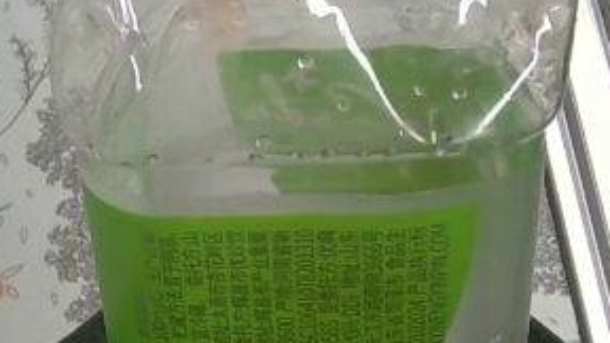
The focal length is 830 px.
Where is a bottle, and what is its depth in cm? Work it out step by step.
Position in the image: (316, 9)
Edge pixels: (85, 190), (541, 190)
Span in the image = 541 − 85 = 456 px
True span ≈ 4.7 cm
Distance from the camera = focal length × true span ÷ span in the image = 830 × 4.7 ÷ 456 = 8.6 cm
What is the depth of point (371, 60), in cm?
7.9
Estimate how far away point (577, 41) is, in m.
0.395
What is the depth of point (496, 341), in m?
0.089
